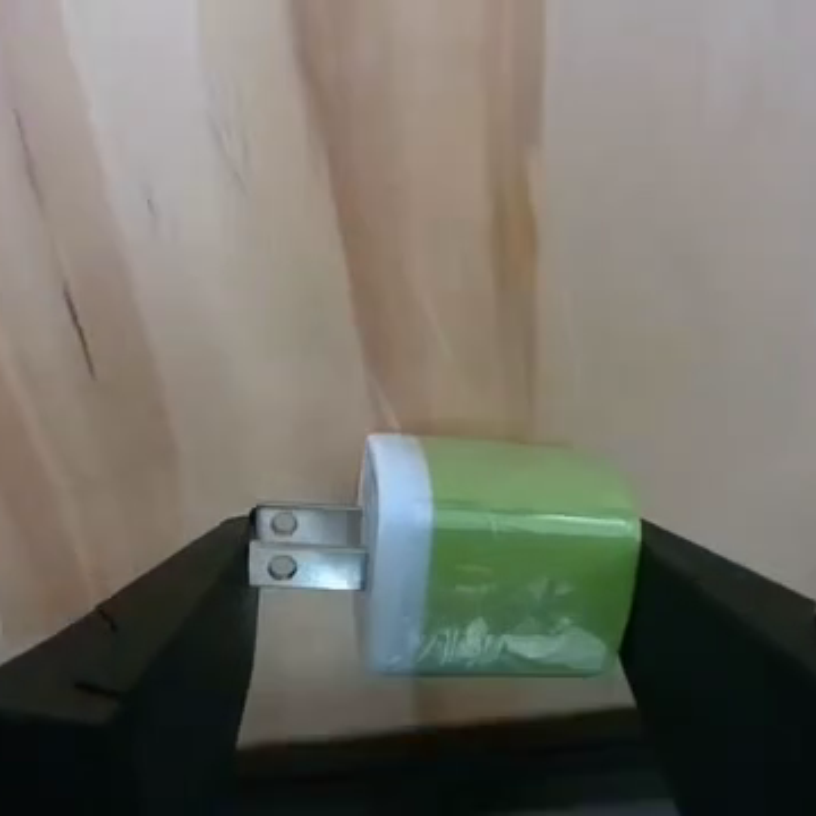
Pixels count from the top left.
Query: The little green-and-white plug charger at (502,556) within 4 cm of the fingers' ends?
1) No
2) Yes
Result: 2
